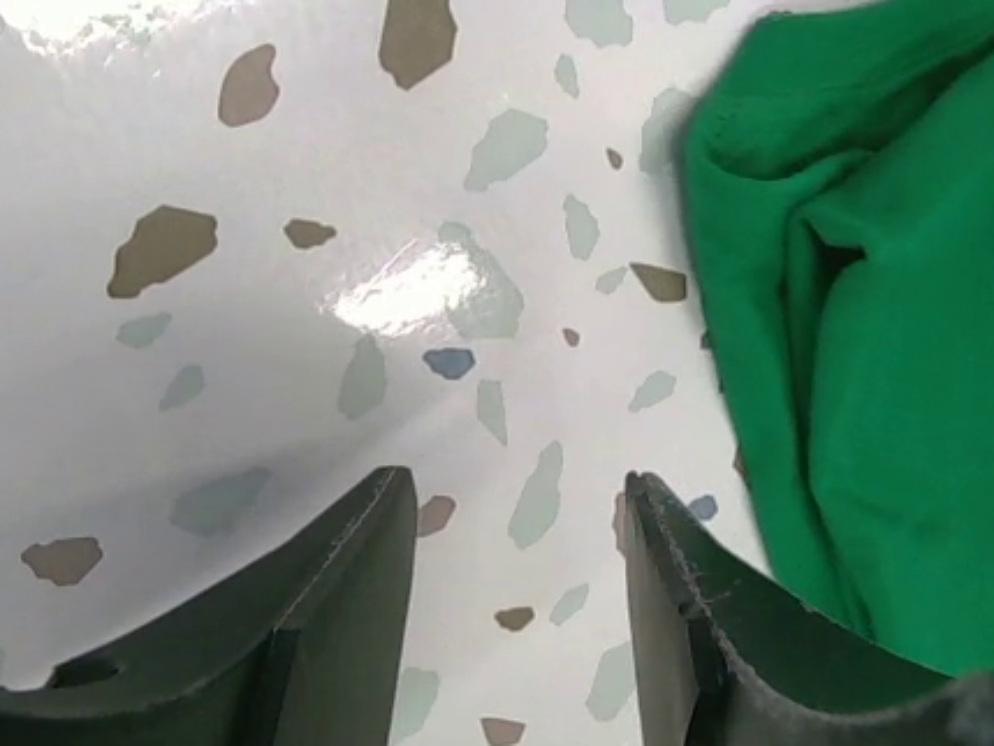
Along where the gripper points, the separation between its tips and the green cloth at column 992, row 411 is 7.4 centimetres.
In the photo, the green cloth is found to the right of the gripper.
